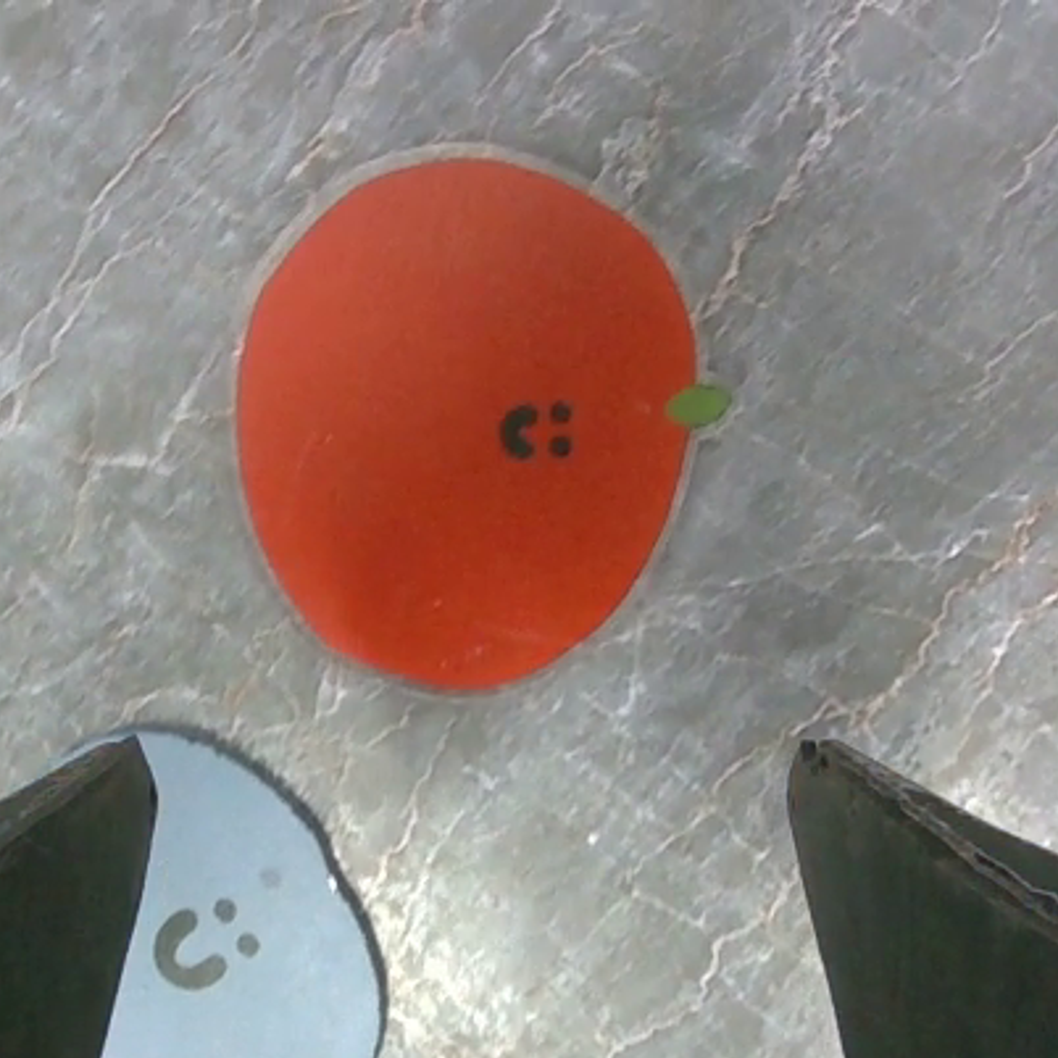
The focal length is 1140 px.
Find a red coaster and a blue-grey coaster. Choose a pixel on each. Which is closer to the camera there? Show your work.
Red coaster: at (464, 369), depth: about 18.6 cm
Blue-grey coaster: at (248, 1011), depth: about 20.9 cm
Compare the depths: 18.6 < 20.9
Closer to the camera: red coaster
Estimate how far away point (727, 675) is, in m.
0.185
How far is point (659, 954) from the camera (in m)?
0.194
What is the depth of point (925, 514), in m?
0.175
